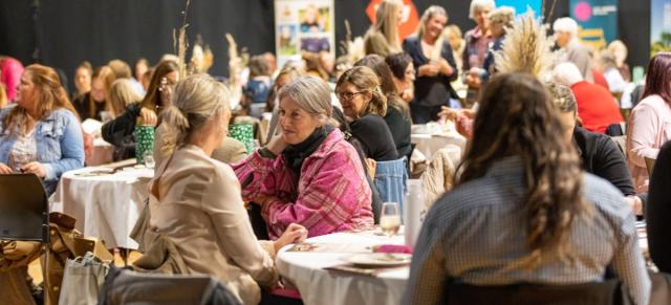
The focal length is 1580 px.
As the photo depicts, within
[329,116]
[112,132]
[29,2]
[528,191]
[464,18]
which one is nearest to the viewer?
[528,191]

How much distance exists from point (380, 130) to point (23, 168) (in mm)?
2115

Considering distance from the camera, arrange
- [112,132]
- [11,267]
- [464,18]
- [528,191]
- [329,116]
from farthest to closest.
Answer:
[464,18] → [112,132] → [11,267] → [329,116] → [528,191]

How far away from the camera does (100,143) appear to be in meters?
12.6

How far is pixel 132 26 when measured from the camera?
19865 mm

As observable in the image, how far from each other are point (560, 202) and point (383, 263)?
1.09 meters

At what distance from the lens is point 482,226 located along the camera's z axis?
4036mm

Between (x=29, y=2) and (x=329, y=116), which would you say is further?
(x=29, y=2)

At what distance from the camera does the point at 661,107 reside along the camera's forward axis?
8.19 meters

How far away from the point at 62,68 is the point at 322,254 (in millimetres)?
14130

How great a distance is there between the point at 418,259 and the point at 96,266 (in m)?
2.76

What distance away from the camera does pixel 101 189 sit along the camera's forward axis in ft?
29.3

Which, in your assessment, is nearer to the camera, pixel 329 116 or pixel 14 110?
pixel 329 116

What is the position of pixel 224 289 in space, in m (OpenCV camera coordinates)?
(-0.29, 0.37, 4.19)

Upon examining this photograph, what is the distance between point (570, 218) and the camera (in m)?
4.00

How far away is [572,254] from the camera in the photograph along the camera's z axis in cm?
406

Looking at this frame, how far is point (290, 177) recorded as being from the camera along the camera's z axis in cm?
666

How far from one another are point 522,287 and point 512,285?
4 centimetres

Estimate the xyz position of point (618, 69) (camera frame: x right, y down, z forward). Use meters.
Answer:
(3.64, -1.07, 20.29)

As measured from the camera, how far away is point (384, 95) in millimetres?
8954

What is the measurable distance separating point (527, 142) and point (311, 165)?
2443 mm

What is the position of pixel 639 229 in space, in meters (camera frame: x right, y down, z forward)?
(1.13, 0.29, 5.89)
